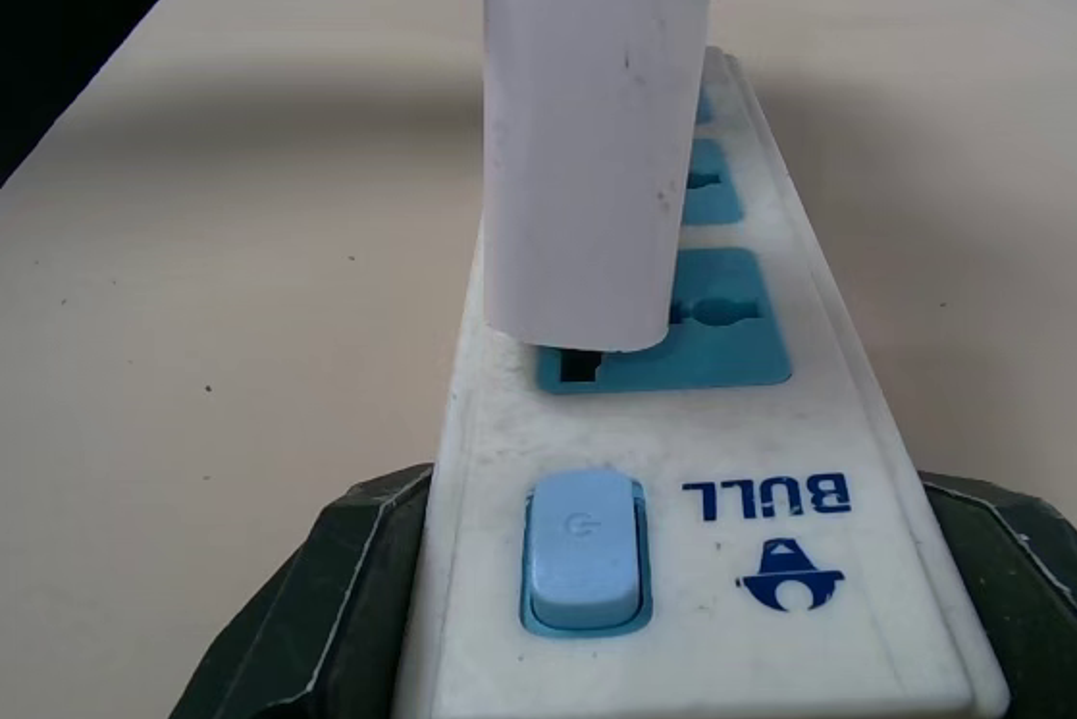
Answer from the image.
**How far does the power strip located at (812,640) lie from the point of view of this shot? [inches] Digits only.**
3

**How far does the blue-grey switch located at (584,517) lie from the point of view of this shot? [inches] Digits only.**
3

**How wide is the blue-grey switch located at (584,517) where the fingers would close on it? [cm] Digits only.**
1

